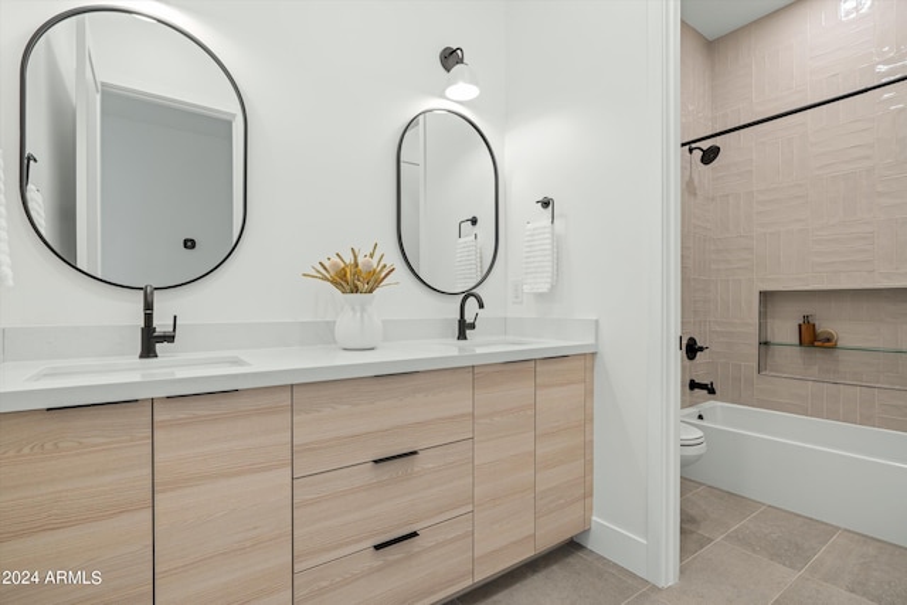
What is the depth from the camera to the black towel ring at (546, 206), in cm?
203.7
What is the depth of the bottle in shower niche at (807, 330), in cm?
269.3
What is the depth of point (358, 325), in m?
1.624
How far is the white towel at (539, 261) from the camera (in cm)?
204.1
